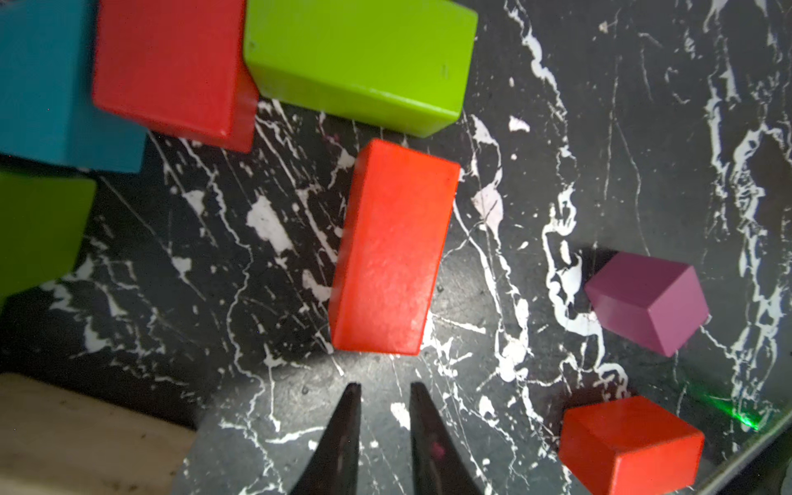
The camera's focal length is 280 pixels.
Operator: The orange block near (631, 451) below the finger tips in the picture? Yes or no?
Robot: Yes
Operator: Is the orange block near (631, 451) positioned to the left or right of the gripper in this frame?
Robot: Right
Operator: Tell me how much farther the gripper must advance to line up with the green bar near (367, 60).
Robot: 0.022 metres
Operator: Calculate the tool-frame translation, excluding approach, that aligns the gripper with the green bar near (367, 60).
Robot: 0.005 metres to the left, then 0.095 metres up
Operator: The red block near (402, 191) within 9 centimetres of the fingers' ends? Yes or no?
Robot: Yes
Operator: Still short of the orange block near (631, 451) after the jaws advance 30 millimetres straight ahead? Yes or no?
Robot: No
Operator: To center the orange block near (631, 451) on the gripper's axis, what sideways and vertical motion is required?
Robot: 0.113 metres to the right, then 0.051 metres down
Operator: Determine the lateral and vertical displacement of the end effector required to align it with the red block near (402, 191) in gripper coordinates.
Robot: 0.004 metres to the right, then 0.065 metres up
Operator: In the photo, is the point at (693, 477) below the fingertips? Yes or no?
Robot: Yes
